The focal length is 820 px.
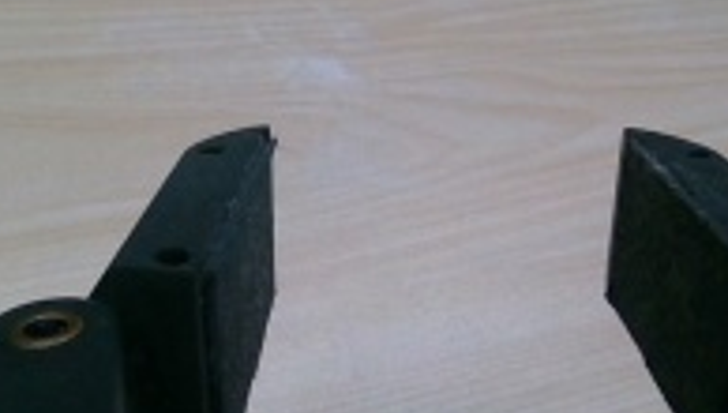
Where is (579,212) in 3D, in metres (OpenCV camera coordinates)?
(0.067, 0.002, 0.250)

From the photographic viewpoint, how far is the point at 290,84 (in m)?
0.26

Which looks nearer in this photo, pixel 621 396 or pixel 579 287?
pixel 621 396

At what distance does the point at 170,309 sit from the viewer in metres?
0.08

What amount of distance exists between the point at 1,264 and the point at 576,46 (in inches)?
8.34

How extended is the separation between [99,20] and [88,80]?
0.03m

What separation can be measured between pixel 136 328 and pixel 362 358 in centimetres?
13.0

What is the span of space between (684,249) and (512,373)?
0.12 metres

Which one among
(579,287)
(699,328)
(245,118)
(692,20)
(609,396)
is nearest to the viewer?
(699,328)

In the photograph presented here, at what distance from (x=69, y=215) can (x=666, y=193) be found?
0.17m

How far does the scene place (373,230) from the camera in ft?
0.76

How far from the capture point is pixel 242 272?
9.2 centimetres

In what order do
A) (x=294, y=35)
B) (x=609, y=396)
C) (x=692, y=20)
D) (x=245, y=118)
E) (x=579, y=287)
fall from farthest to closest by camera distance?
1. (x=692, y=20)
2. (x=294, y=35)
3. (x=245, y=118)
4. (x=579, y=287)
5. (x=609, y=396)

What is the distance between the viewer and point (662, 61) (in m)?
0.31

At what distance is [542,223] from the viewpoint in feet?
0.80

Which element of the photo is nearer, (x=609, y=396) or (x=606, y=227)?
(x=609, y=396)

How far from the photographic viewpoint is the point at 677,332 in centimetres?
9.3

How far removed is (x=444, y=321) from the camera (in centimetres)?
21.6

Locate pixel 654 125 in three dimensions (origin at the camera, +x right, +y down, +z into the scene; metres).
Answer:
(0.103, -0.029, 0.284)

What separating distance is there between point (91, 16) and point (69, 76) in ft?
0.10

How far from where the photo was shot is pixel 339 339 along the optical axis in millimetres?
207

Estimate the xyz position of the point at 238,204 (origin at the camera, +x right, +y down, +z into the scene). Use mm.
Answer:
(-14, 0, 92)

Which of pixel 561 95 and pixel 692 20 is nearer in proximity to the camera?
pixel 561 95
